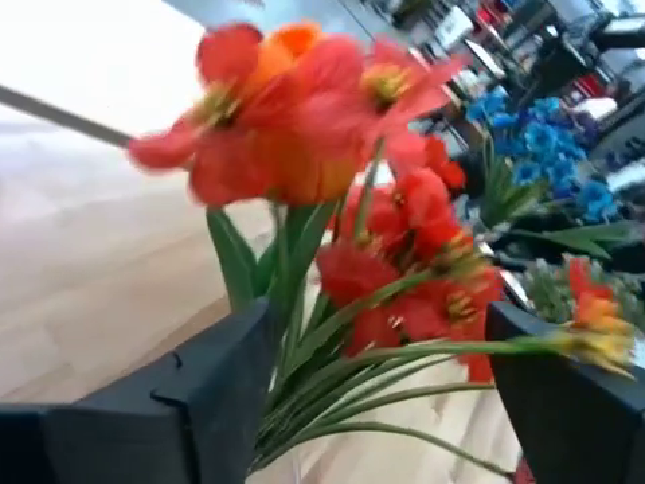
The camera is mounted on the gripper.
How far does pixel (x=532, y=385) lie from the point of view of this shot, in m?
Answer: It's about 0.082 m away.
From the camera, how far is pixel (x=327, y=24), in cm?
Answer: Close to 394.3 cm.
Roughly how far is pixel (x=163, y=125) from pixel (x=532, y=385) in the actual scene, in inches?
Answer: They're about 11.2 in apart.
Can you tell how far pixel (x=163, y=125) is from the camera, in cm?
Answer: Roughly 30.1 cm from the viewpoint.
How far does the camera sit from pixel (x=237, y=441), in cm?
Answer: It's 8.1 cm away.
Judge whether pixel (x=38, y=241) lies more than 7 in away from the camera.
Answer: Yes
